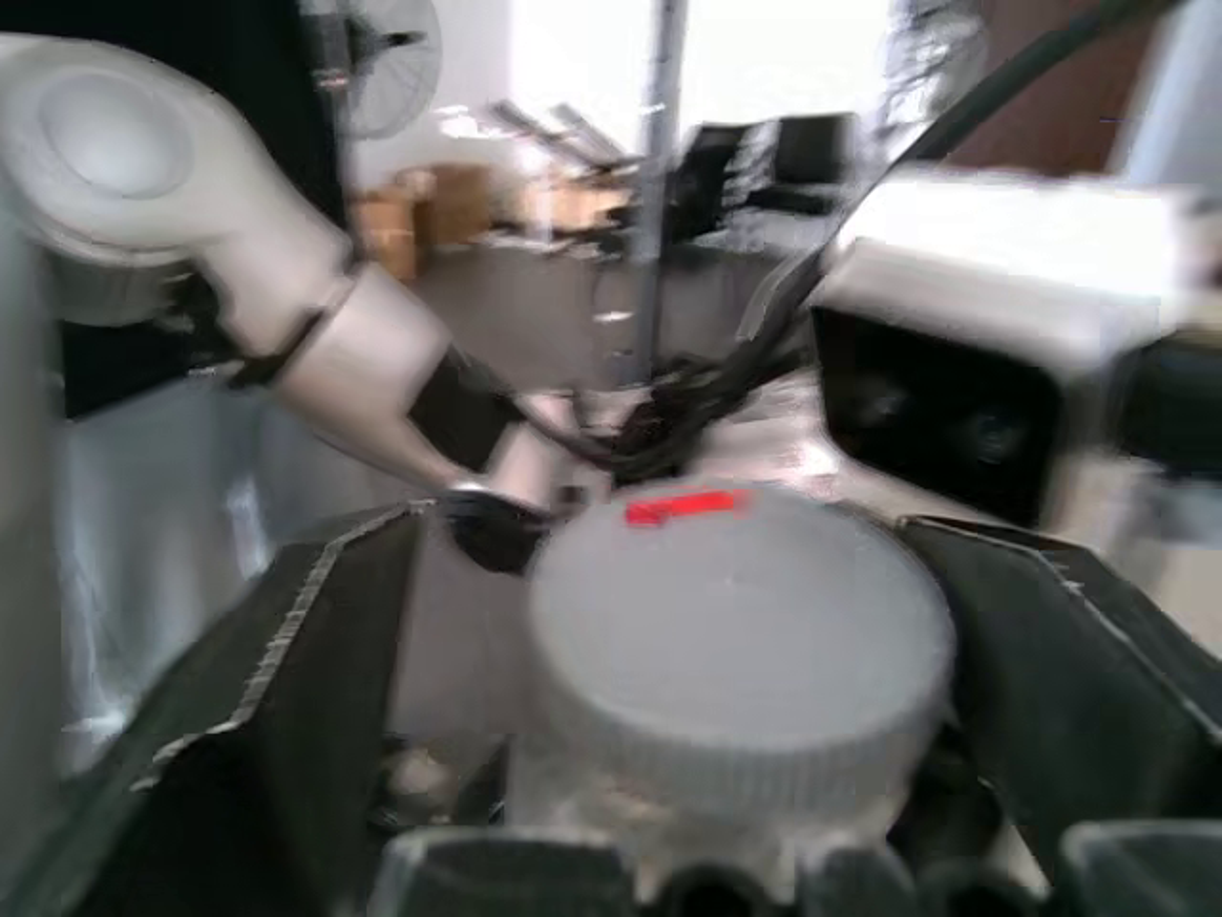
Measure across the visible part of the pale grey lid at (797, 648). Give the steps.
Physical span ≈ 4.8 cm
Opposite edges: (532, 643), (950, 652)
Span in the image = √((950 − 532)² + (652 − 643)²) = 418 px
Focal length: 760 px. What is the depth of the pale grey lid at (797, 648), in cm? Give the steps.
Depth = focal length × physical span ÷ span in the image = 760 × 4.8 ÷ 418 = 8.7 cm
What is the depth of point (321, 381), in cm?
25.7
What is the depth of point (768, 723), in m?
0.073
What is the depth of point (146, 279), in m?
0.229
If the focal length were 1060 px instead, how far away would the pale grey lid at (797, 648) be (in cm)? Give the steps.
Depth = focal length × physical span ÷ span in the image = 1060 × 4.8 ÷ 418 = 12.2 cm
